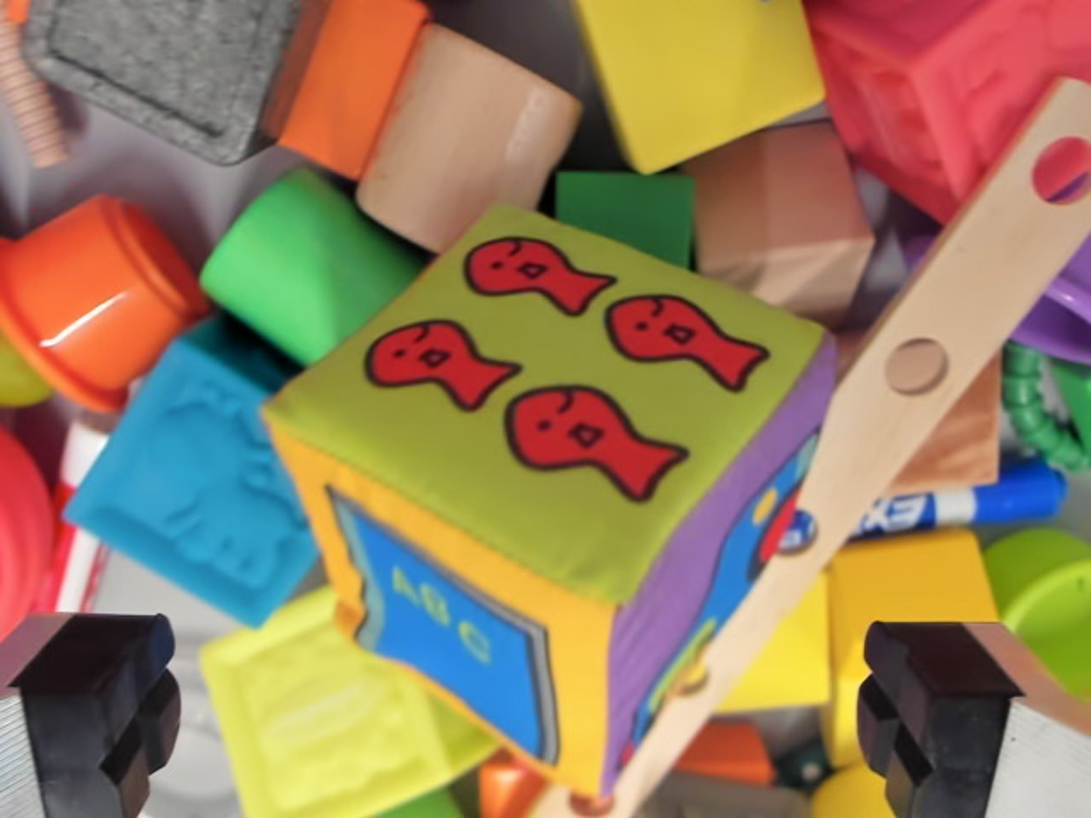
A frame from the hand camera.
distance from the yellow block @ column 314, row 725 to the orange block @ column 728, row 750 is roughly 13.4 cm
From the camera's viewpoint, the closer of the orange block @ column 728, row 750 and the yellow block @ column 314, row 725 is the yellow block.
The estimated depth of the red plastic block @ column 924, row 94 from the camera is 17.2 cm.
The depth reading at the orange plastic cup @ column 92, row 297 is 20.5 cm.
